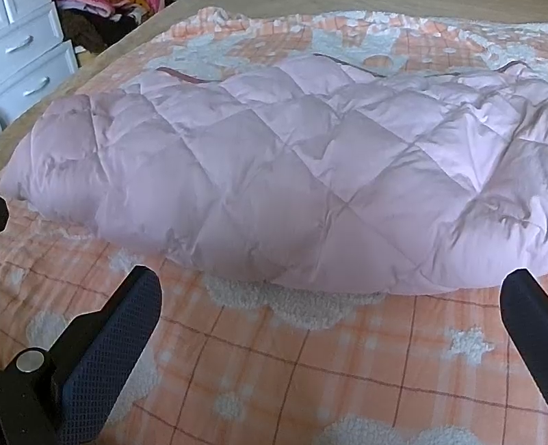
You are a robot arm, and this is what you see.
Estimate depth: the spot at pixel 87,16.
(A) 197 millimetres (B) 805 millimetres (C) 398 millimetres (D) 1626 millimetres
D
If I'm looking through this camera, how far away is the spot at pixel 434,89?
(A) 369 millimetres (B) 792 millimetres
A
Estimate the distance from the camera to the spot at pixel 27,309.
(A) 232 millimetres (B) 362 millimetres (C) 564 millimetres
B
Of the spot at pixel 432,23 and the spot at pixel 443,312, which lies nearer to the camera?
(A) the spot at pixel 432,23 (B) the spot at pixel 443,312
B
What's the distance from my viewpoint to the spot at pixel 57,152?
(A) 177 millimetres (B) 1515 millimetres (C) 362 millimetres (D) 740 millimetres
C
what is distance of the spot at pixel 196,75 to the camera
(A) 358 millimetres (B) 731 millimetres
B
